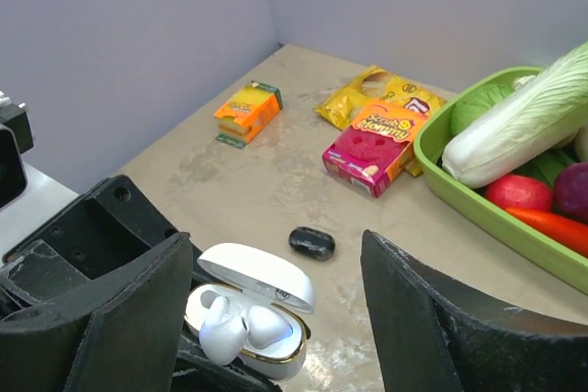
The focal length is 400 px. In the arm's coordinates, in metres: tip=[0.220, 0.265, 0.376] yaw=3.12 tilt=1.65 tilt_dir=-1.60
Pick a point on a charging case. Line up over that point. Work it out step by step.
Charging case: pixel (255, 277)
Spot straight below the gripper: (282, 263)
Offset right in the image ≈ -0.011 m
Offset up in the image ≈ -0.005 m
Image right, in the arm's axes = (cos(yaw), sin(yaw)) = (cos(3.12), sin(3.12)) = (-1.000, 0.022)
Image up, in the arm's axes = (-sin(yaw), cos(yaw)) = (-0.022, -1.000)
Move = offset right * image right + offset up * image up = -0.011 * (-1.000, 0.022) + (-0.005) * (-0.022, -1.000) = (0.011, 0.005) m
Target = tip + move = (0.220, 0.265) + (0.011, 0.005) = (0.231, 0.270) m
Length of the move = sqrt(0.011^2 + 0.005^2) = 0.012 m
Lined up before moving (within 0.02 m)? 0.012 < 0.02, so yes
